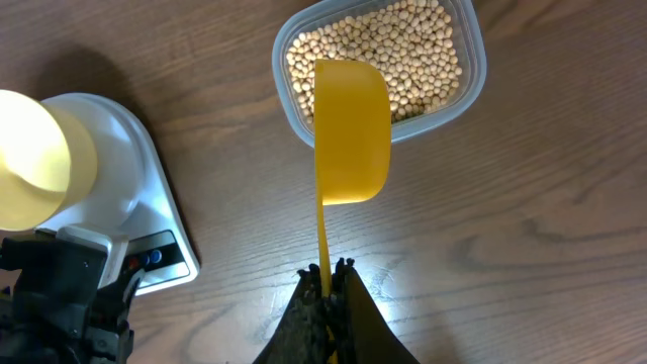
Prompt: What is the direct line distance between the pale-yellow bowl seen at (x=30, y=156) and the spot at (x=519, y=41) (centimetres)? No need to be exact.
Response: My estimate is 49 cm.

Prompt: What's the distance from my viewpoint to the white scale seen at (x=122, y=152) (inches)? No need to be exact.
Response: I'd estimate 12 in.

